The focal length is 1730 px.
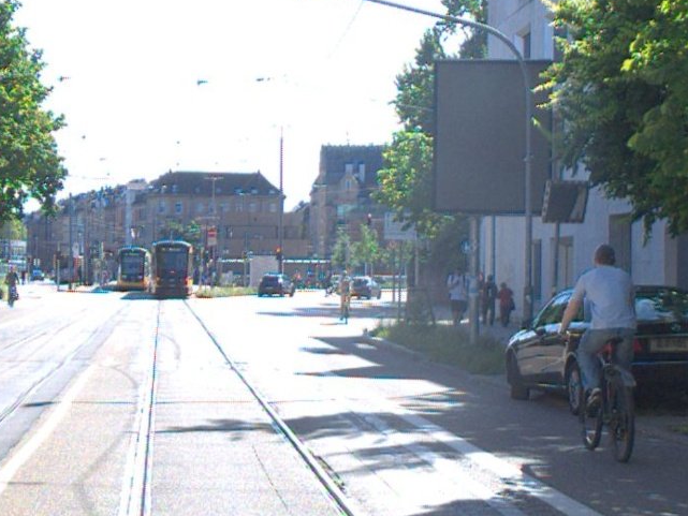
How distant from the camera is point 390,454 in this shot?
1474cm

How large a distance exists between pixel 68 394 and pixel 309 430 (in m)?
5.14

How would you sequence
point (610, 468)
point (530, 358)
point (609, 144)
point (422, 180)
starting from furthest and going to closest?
point (422, 180)
point (609, 144)
point (530, 358)
point (610, 468)

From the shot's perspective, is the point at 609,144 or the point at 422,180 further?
the point at 422,180

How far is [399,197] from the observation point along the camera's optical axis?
142 feet

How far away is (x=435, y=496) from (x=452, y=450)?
316 cm

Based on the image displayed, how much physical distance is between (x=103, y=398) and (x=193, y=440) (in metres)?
5.10

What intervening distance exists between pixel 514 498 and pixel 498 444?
152 inches

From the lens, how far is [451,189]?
36.6m

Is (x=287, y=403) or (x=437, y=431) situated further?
(x=287, y=403)

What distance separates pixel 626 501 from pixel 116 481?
364cm

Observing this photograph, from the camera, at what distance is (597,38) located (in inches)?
1174

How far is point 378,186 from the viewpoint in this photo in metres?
43.6

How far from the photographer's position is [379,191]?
43.3 m

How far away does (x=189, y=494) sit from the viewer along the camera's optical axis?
12069mm

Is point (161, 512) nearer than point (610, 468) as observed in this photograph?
Yes

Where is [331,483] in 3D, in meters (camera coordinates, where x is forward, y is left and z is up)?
(12.71, 0.10, -1.57)

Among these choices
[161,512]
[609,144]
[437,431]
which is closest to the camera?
[161,512]

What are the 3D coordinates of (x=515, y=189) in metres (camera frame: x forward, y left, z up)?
(36.59, -3.57, 1.38)

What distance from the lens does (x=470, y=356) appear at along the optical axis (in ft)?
104

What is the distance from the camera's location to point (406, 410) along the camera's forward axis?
19332 millimetres

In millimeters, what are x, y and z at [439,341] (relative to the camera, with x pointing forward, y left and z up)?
(37063, -2015, -1688)

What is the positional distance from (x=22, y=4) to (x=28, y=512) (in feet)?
203
